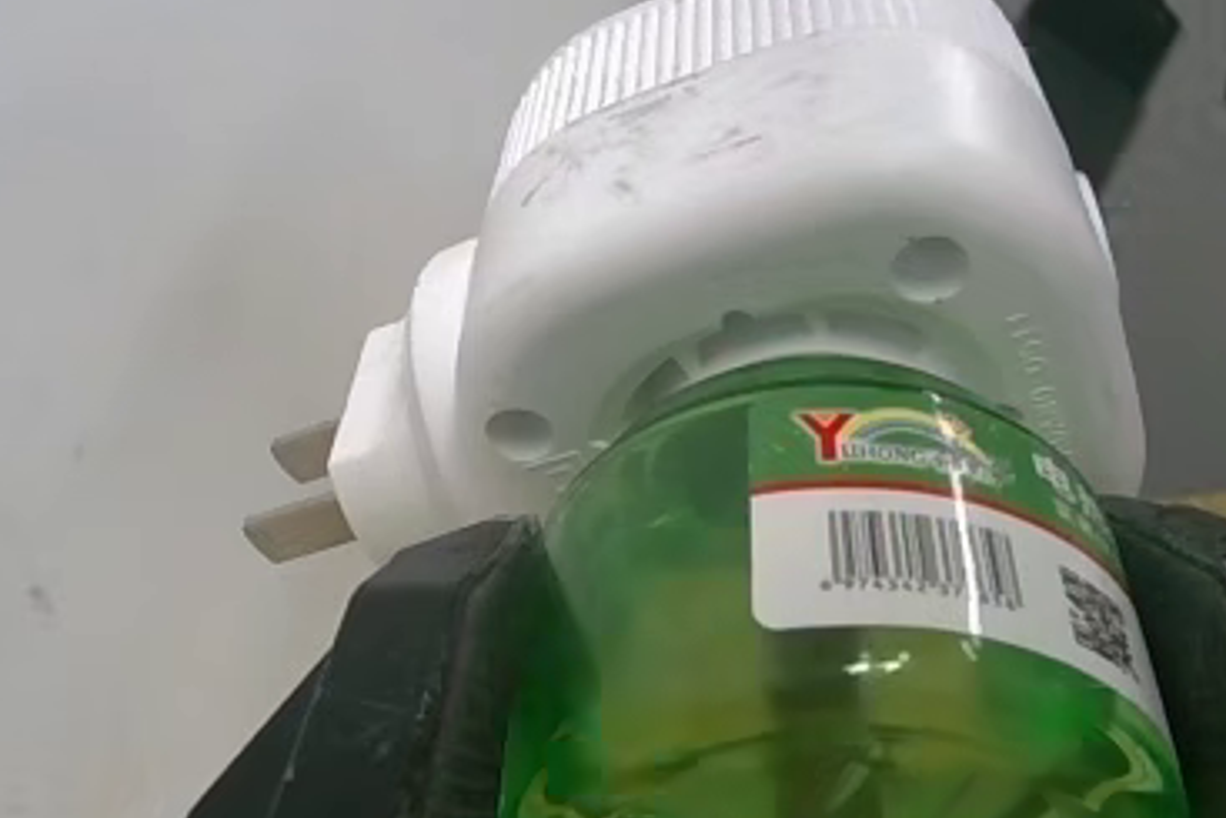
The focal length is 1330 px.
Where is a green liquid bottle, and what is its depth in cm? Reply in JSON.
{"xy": [846, 759], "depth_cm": 7.4}
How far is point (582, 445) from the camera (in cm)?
10.7
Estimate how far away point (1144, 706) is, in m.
0.077
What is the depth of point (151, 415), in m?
0.272
